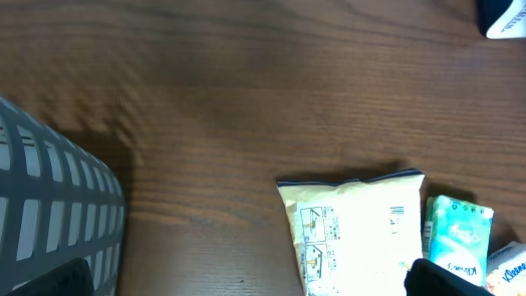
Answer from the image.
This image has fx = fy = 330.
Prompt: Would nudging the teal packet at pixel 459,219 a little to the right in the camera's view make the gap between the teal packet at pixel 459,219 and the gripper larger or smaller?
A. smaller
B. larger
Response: B.

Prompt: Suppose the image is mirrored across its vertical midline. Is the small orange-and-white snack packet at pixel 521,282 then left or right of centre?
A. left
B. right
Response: A.

